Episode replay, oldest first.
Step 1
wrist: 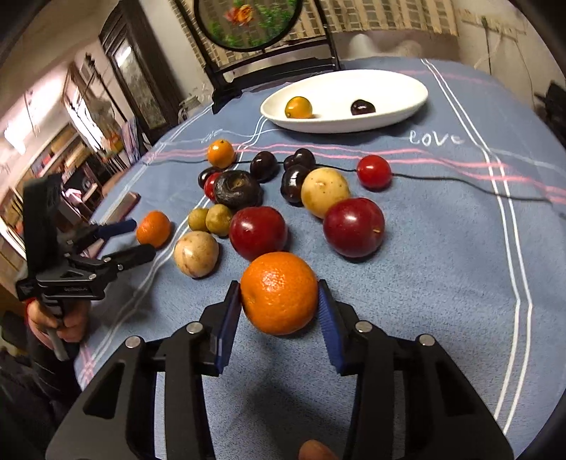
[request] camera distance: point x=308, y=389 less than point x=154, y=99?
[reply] yes
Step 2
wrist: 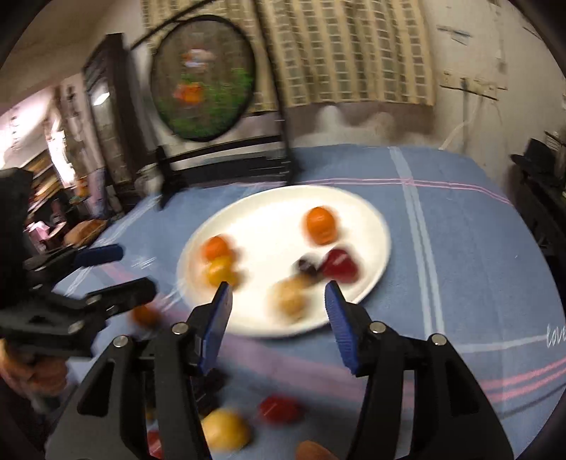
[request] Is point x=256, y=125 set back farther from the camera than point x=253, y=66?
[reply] yes
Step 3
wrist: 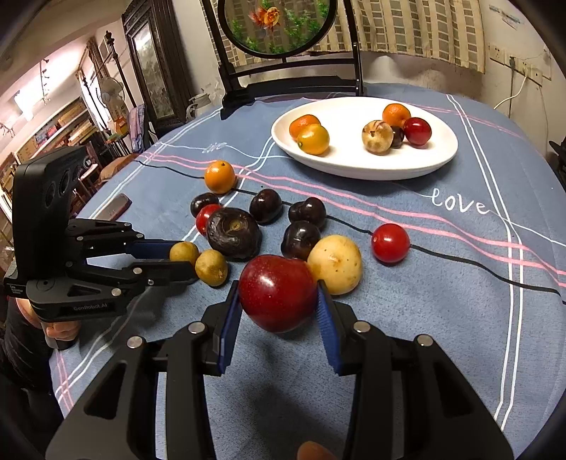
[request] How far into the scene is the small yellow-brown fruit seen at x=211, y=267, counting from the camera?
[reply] That's 15.7 cm.
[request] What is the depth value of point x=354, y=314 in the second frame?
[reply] Looks like 8.6 cm.
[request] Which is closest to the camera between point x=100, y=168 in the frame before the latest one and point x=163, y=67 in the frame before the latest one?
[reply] Should be point x=163, y=67 in the frame before the latest one.
